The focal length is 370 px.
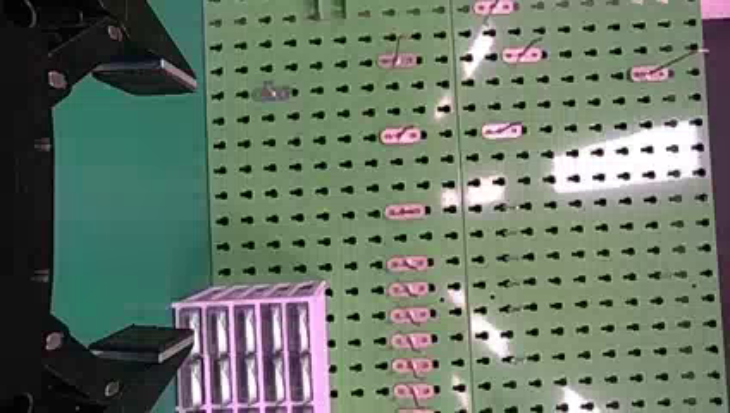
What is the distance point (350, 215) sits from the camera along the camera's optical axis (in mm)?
747

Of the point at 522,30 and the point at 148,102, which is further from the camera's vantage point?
the point at 522,30

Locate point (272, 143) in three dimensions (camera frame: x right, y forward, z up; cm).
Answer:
(-18.6, 75.9, 13.4)

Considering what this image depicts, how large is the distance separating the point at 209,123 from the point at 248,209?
0.614 feet

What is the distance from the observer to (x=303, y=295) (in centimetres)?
59.4

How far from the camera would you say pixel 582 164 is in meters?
0.728

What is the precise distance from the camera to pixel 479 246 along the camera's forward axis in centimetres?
72.5

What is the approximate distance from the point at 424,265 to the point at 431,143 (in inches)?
9.42

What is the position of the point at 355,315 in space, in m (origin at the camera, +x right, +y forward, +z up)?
(-0.017, 0.743, -0.214)

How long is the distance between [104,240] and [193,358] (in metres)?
0.235

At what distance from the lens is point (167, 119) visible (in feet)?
1.913

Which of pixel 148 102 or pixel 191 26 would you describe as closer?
pixel 148 102

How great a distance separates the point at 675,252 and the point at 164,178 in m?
0.960

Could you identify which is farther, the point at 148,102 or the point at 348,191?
the point at 348,191

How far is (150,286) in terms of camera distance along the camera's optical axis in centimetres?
51.9

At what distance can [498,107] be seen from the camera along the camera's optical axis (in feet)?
2.494

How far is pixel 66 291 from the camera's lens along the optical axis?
1.235 feet

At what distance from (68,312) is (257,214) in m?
0.375

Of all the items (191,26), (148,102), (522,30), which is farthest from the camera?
(522,30)

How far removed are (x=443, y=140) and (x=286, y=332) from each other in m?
0.454

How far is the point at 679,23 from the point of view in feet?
2.401

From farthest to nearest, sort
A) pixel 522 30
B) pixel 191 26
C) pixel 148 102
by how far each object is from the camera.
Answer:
pixel 522 30 > pixel 191 26 > pixel 148 102

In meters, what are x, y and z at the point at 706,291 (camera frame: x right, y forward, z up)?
(0.670, 0.720, -0.162)
